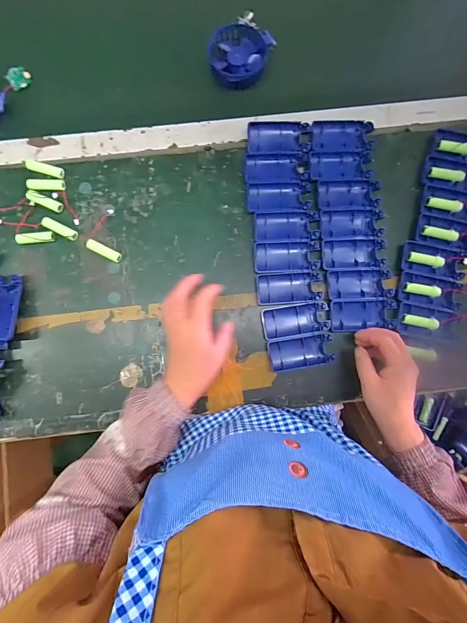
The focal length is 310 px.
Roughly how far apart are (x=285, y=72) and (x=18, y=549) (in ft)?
2.529

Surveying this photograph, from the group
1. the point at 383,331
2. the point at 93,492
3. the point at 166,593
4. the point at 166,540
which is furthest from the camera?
the point at 383,331

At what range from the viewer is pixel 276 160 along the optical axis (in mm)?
469

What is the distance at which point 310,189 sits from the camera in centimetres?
46.1

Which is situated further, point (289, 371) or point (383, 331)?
point (289, 371)

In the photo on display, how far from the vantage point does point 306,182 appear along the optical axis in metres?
0.459

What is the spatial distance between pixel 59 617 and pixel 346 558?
6.98 inches

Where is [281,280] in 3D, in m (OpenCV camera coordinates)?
(0.070, -0.045, 0.456)

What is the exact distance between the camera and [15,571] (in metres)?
0.261

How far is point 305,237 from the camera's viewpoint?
0.448 m

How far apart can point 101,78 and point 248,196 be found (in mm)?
391

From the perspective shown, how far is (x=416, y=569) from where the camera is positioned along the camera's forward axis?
0.205 meters

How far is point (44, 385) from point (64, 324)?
0.297 feet

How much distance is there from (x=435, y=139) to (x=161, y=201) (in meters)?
0.425

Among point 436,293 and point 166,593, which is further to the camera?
point 436,293

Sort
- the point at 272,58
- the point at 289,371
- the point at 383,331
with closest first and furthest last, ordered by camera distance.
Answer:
the point at 383,331
the point at 289,371
the point at 272,58

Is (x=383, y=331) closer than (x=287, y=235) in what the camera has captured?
Yes

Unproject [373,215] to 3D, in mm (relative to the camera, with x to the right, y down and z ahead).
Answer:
(208, -143, 459)

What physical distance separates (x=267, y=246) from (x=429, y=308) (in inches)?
9.75

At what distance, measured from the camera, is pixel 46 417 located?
1.440 feet

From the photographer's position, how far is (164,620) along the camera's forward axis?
0.172 metres

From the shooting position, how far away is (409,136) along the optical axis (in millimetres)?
474

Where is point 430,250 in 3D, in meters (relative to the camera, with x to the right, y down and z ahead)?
(0.289, -0.089, 0.454)
